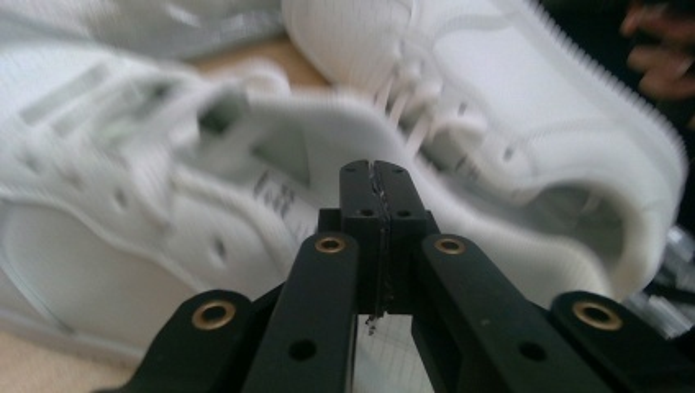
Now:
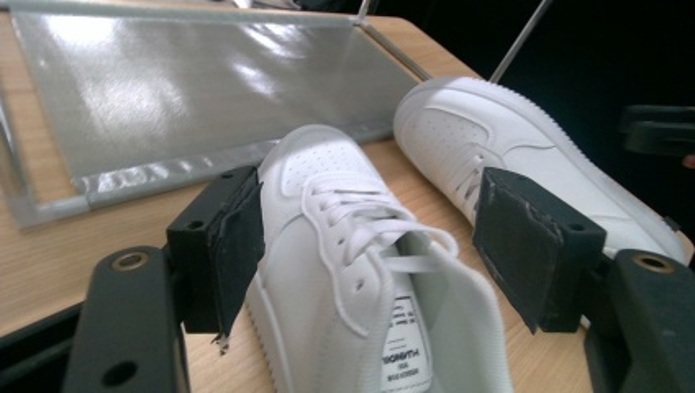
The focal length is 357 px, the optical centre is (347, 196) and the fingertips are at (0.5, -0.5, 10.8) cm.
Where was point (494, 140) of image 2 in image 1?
[418, 20]
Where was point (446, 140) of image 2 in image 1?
[352, 28]
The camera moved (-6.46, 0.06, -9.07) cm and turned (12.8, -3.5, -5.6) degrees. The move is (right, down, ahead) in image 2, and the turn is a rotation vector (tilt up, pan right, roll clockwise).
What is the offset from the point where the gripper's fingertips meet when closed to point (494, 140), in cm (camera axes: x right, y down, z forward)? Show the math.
Same point in image 1: (418, 20)
Lens distortion: small
Corrected for the turn = (418, 20) rotated by (-12.8, 3.5, 5.6) degrees = (447, 117)
Disparity in x = 447 - 494 = -47 px
Pixels from centre = 447 - 347 = 100 px
Depth = (focal length * move right - pixels from centre * move ahead) / disparity = (357 * (-6.46) - 100 * (-9.07)) / (-47) = (-2306.22 - (-907)) / (-47) = -1399.22 / (-47) = 29.8 cm
Right of the camera = (x - centre x) * depth / focal length = (494 - 347) * 29.8 / 357 = 12.3 cm
Down from the camera = (y - centre y) * depth / focal length = (140 - 196) * 29.8 / 357 = -4.7 cm
From the fingertips = (right, down, depth) - fingertips = (12.3, -4.7, 29.8) - (0.5, -0.5, 10.8) = (11.8, -4.2, 19.0) cm
Is that point where the fingertips would close? no
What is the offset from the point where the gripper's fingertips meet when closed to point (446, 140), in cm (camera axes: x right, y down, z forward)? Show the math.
Same point in image 1: (352, 28)
Lens distortion: small
Corrected for the turn = (352, 28) rotated by (-12.8, 3.5, 5.6) degrees = (384, 119)
Disparity in x = 384 - 446 = -62 px
Pixels from centre = 384 - 347 = 37 px
Depth = (focal length * move right - pixels from centre * move ahead) / disparity = (357 * (-6.46) - 37 * (-9.07)) / (-62) = (-2306.22 - (-335.59)) / (-62) = -1970.63 / (-62) = 31.8 cm
Right of the camera = (x - centre x) * depth / focal length = (446 - 347) * 31.8 / 357 = 8.8 cm
Down from the camera = (y - centre y) * depth / focal length = (140 - 196) * 31.8 / 357 = -5.0 cm
From the fingertips = (right, down, depth) - fingertips = (8.8, -5.0, 31.8) - (0.5, -0.5, 10.8) = (8.3, -4.5, 21.0) cm
Is that point where the fingertips would close? no
